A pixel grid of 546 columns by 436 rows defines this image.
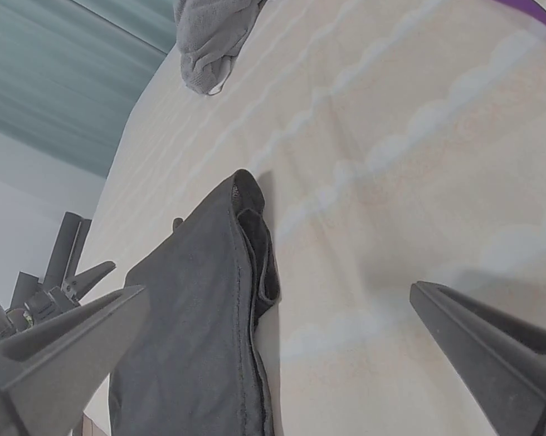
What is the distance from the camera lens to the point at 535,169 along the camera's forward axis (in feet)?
0.295

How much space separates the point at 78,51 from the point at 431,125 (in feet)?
6.839

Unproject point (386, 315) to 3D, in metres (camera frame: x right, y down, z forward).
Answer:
(0.051, 0.046, 0.128)

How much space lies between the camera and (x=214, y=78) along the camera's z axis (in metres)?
0.388

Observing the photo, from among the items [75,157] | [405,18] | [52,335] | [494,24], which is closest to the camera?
[52,335]

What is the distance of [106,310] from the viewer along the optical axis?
78 millimetres

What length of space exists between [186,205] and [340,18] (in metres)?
0.271

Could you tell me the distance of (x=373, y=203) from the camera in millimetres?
149

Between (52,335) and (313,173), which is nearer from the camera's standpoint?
(52,335)

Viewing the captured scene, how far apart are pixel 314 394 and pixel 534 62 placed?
19.3cm

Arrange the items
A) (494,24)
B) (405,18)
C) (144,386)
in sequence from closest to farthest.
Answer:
1. (494,24)
2. (405,18)
3. (144,386)

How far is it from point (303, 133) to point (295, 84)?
6.4 cm

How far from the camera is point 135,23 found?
1.318 metres

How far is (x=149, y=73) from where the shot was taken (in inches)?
64.13

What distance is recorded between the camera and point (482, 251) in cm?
10.2

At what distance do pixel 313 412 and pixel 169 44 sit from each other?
72.41 inches

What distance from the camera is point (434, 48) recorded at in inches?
5.34

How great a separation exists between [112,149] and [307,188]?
2519 millimetres

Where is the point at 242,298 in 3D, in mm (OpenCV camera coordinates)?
(-19, 53, 190)

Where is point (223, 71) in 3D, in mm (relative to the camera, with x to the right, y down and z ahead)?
(-76, -215, 389)

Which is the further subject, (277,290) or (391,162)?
(277,290)

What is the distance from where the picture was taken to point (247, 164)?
0.863 feet
